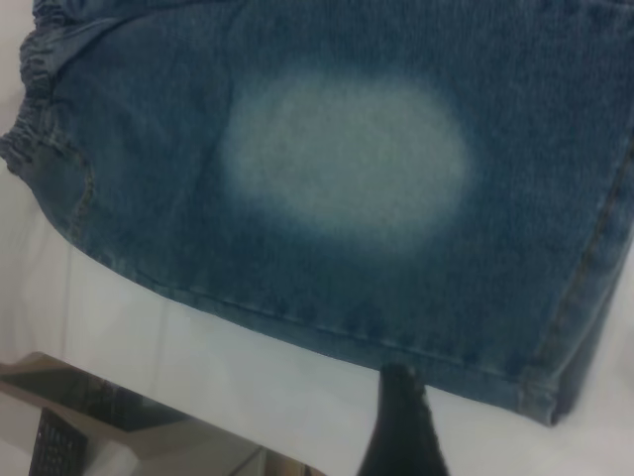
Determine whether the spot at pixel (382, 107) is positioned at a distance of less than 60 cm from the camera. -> yes
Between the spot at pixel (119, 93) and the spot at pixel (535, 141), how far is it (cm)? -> 33.3 cm
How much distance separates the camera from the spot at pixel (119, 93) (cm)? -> 49.8 cm
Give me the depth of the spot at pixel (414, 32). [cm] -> 37.3 cm
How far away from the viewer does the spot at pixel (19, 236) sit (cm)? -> 57.2 cm
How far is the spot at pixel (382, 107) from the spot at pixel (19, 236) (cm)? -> 38.0 cm
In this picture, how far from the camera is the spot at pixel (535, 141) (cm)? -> 32.7 cm
